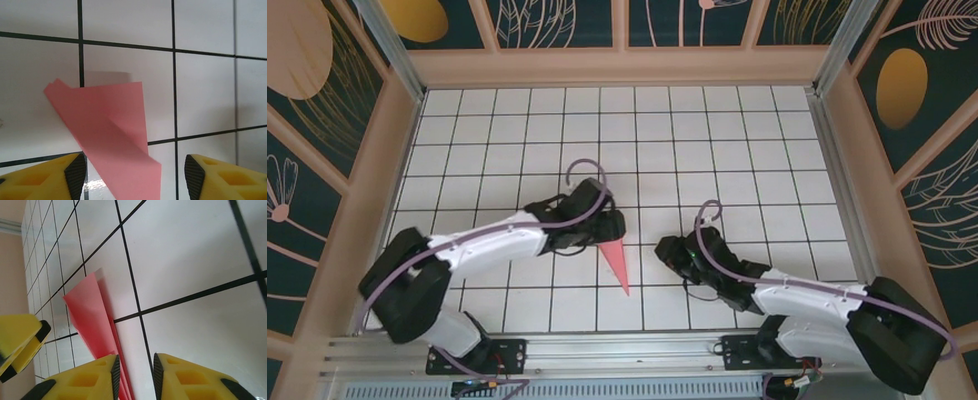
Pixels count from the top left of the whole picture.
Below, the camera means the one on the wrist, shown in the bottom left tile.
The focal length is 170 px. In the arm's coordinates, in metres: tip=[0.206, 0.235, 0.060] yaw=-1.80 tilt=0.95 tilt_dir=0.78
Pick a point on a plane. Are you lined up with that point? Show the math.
Plane: pixel (90, 320)
Spot straight below the gripper: (187, 345)
Gap right in the picture ≈ -0.144 m
Gap up in the picture ≈ 0.009 m
Picture right, in the arm's axes = (cos(yaw), sin(yaw)) = (cos(-1.80), sin(-1.80)) = (-0.227, -0.974)
Picture up, in the arm's axes = (-sin(yaw), cos(yaw)) = (0.974, -0.227)
Move = gap right × picture right + gap up × picture up = -0.144 × (-0.227, -0.974) + 0.009 × (0.974, -0.227) = (0.041, 0.138) m
Target = tip + move = (0.206, 0.235) + (0.041, 0.138) = (0.247, 0.373) m
Distance to move = √(0.041² + 0.138²) = 0.144 m
Lined up (within 0.02 m)? 0.144 ≥ 0.02, so no
